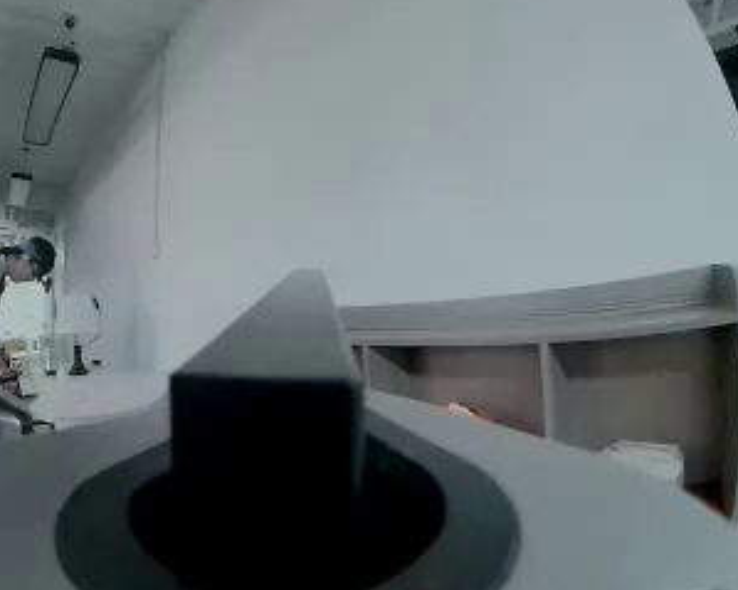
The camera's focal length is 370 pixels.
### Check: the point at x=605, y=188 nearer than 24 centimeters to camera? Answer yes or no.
No

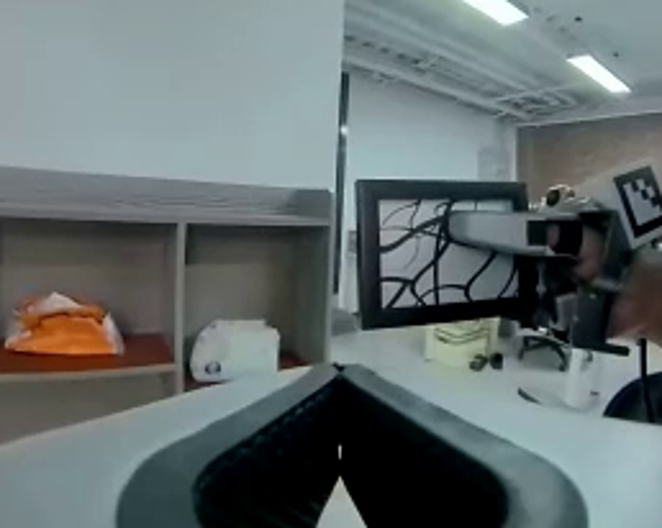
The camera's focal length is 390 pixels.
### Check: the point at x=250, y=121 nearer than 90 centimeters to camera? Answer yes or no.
Yes

